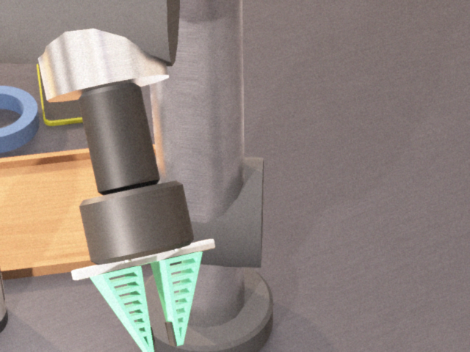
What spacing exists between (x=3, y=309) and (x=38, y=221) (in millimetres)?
164

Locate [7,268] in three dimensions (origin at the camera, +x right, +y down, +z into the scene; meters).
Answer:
(-0.244, 0.100, 1.392)

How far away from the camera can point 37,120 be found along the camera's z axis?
1.602 m

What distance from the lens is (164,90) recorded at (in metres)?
1.075

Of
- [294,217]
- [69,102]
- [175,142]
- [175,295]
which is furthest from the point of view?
[69,102]

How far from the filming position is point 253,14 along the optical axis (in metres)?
1.810

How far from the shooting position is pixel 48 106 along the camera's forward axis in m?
1.629

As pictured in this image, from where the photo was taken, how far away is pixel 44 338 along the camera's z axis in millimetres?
1330

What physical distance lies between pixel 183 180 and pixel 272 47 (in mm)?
626

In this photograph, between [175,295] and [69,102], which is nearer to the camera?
[175,295]

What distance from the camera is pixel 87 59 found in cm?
80.4

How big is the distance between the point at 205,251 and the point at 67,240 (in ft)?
0.914

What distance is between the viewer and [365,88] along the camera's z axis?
65.76 inches

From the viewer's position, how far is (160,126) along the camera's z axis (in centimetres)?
111.8

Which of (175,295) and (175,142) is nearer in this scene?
(175,295)

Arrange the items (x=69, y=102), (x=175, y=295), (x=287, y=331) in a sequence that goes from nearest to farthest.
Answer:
(x=175, y=295)
(x=287, y=331)
(x=69, y=102)

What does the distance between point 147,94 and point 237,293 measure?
0.450 metres

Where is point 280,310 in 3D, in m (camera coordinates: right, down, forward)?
(0.048, 0.141, 1.359)

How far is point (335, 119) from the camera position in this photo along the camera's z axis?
1618 mm

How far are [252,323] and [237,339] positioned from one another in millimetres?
26

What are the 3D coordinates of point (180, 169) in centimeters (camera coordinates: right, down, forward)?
(-4.8, -0.6, 114.3)

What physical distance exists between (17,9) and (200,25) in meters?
0.235
